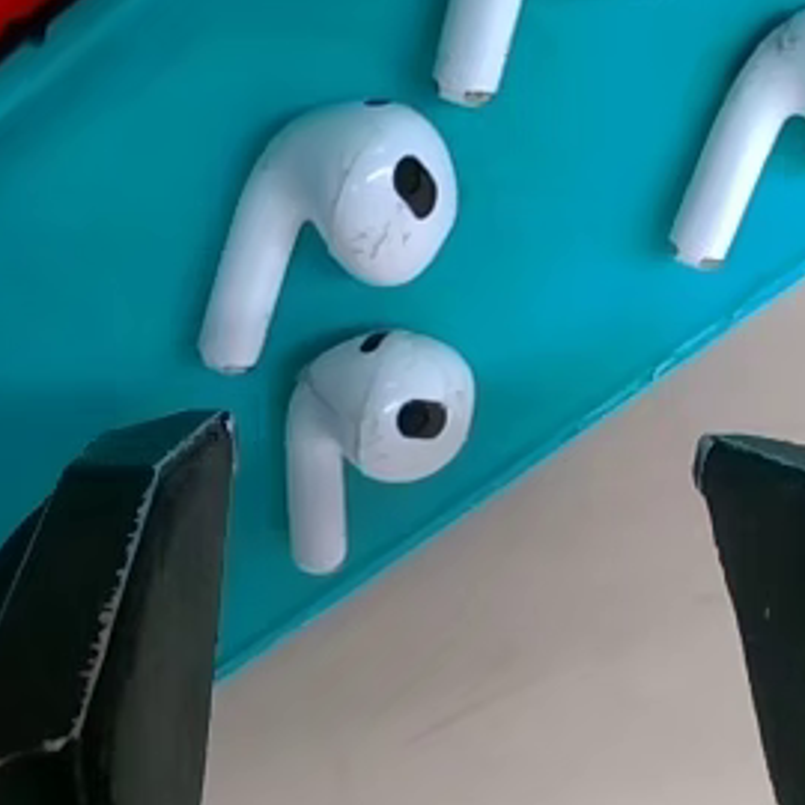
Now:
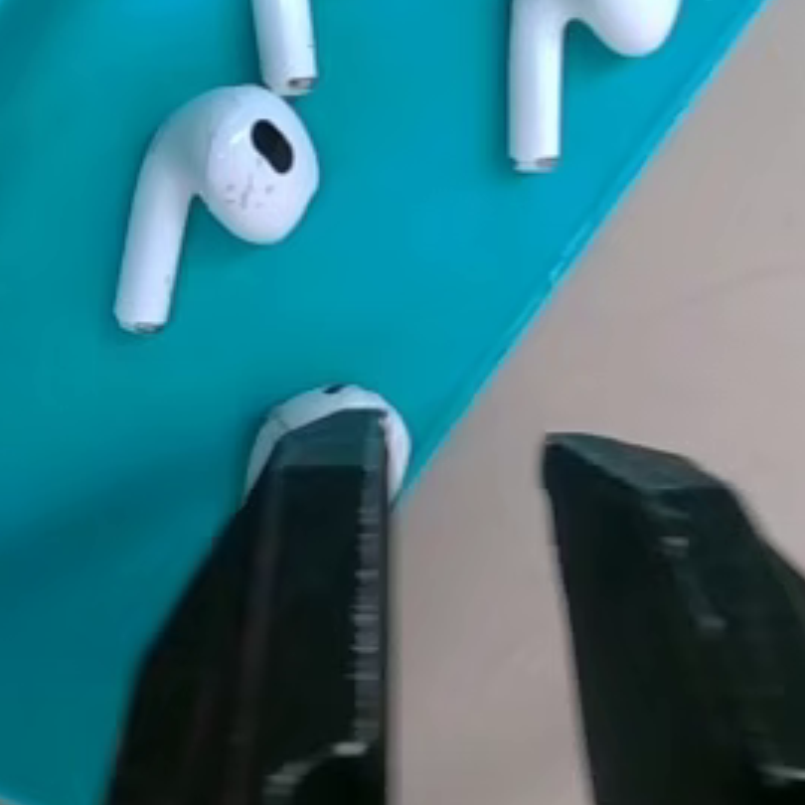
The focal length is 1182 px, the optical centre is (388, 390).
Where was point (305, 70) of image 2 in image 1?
[488, 82]
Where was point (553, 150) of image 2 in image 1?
[720, 252]
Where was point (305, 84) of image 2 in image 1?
[481, 99]
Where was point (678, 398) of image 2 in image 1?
hidden
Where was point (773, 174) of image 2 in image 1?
out of view
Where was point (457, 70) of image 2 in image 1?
[650, 127]
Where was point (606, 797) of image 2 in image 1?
on the gripper
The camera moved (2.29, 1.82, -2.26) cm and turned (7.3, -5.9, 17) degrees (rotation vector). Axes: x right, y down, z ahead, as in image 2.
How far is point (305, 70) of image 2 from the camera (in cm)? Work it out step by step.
Match in image 1: (488, 82)
Lens distortion: small
With the camera's turn undone = (488, 82) rotated by (-7.3, 5.9, -17) degrees = (535, 201)
Shift in x = 535 - 305 = 230 px
Pixels from centre = 535 - 388 = 147 px
Depth = (focal length * move right - pixels from centre * move ahead) / shift = (1182 * 2.29 - 147 * (-2.26)) / 230 = (2706.78 - (-332.22)) / 230 = 3039 / 230 = 13.2 cm
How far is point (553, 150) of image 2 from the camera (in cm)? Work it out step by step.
Match in image 1: (720, 252)
Lens distortion: small
With the camera's turn undone = (720, 252) rotated by (-7.3, 5.9, -17) degrees = (815, 288)
Shift in x = 815 - 553 = 262 px
Pixels from centre = 815 - 388 = 427 px
Depth = (focal length * move right - pixels from centre * move ahead) / shift = (1182 * 2.29 - 427 * (-2.26)) / 262 = (2706.78 - (-965.02)) / 262 = 3671.8 / 262 = 14.0 cm
